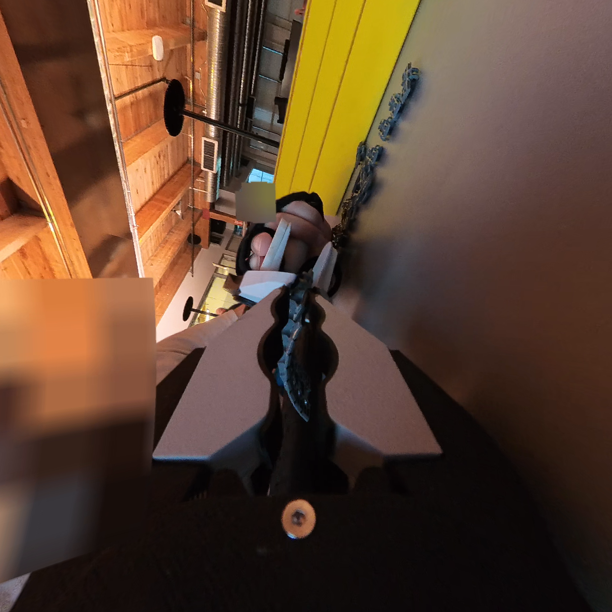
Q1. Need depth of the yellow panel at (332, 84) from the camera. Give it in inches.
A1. about 13.1 inches

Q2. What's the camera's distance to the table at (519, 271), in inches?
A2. about 3.5 inches

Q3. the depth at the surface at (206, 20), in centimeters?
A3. about 515.5 centimeters

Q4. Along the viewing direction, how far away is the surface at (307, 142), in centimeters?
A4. about 37.4 centimeters

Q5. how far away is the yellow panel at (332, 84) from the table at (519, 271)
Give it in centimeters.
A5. about 33.9 centimeters

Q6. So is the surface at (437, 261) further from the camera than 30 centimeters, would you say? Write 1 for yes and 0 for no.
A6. 0

